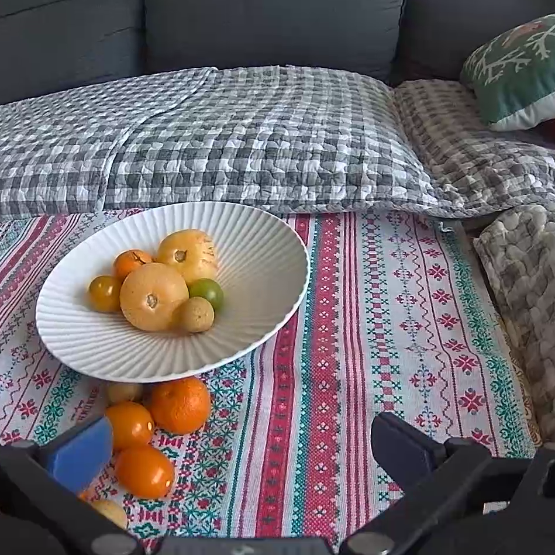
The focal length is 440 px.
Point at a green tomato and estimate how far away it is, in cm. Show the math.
Location: (203, 288)
Edge pixels: (192, 282), (223, 301)
Size in pixels = sqrt((223 - 192)**2 + (301 - 282)**2) = 36 px
Real size ~ 2.8 cm
Depth = focal length * real size / size in pixels = 440 * 2.8 / 36 = 34.2 cm
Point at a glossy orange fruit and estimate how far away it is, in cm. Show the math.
Location: (181, 404)
Edge pixels: (151, 413), (210, 400)
Size in pixels = sqrt((210 - 151)**2 + (413 - 400)**2) = 60 px
Real size ~ 3.8 cm
Depth = focal length * real size / size in pixels = 440 * 3.8 / 60 = 27.9 cm
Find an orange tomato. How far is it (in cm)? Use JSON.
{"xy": [145, 473], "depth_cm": 22.6}
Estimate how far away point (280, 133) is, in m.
0.468
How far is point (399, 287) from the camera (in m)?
0.344
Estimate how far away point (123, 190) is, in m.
0.476
